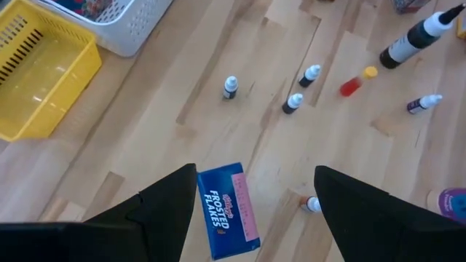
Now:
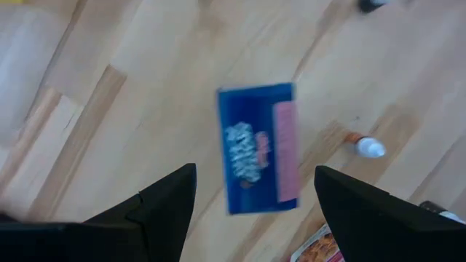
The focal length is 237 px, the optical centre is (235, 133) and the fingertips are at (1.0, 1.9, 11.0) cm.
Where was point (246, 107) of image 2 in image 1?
[214, 180]
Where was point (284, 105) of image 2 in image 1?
[238, 175]
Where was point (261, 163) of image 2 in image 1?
[228, 215]
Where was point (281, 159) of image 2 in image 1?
[241, 210]
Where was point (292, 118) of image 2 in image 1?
[245, 184]
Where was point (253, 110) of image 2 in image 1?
[218, 181]
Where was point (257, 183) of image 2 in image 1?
[228, 230]
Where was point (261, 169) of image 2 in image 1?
[229, 219]
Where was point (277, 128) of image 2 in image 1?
[235, 190]
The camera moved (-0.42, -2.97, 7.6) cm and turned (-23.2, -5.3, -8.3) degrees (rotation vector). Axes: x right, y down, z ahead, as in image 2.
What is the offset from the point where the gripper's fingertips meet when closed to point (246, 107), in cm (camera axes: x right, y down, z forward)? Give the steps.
In image 1: (214, 180)
Lens distortion: small
Corrected for the turn = (214, 180) rotated by (23.2, 5.3, 8.3) degrees = (237, 81)
Parallax in y = 81 − 107 = -26 px
Pixels from centre = 81 − 133 = -52 px
Depth = (focal length × move down − pixels from centre × move ahead) / parallax = (237 × (-2.97) − (-52) × 7.6) / (-26) = (-703.89 − (-395.2)) / (-26) = -308.69 / (-26) = 11.9 cm
Right of the camera = (x − centre x) × depth / focal length = (246 − 235) × 11.9 / 237 = 0.6 cm
Down from the camera = (y − centre y) × depth / focal length = (107 − 133) × 11.9 / 237 = -1.3 cm
Offset = (right, down, depth) − fingertips = (0.6, -1.3, 11.9) − (1.0, 1.9, 11.0) = (-0.4, -3.2, 0.9) cm
Between the fingers? no
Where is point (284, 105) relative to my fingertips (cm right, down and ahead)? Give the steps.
In image 1: (238, 175)
Lens distortion: small
Corrected for the turn = (238, 175) rotated by (23.2, 5.3, 8.3) degrees = (261, 80)
Parallax in y = 80 − 105 = -25 px
Pixels from centre = 80 − 133 = -53 px
Depth = (focal length × move down − pixels from centre × move ahead) / parallax = (237 × (-2.97) − (-53) × 7.6) / (-25) = (-703.89 − (-402.8)) / (-25) = -301.09 / (-25) = 12.0 cm
Right of the camera = (x − centre x) × depth / focal length = (284 − 235) × 12.0 / 237 = 2.5 cm
Down from the camera = (y − centre y) × depth / focal length = (105 − 133) × 12.0 / 237 = -1.4 cm
Offset = (right, down, depth) − fingertips = (2.5, -1.4, 12.0) − (1.0, 1.9, 11.0) = (1.5, -3.3, 1.0) cm
Between the fingers? no
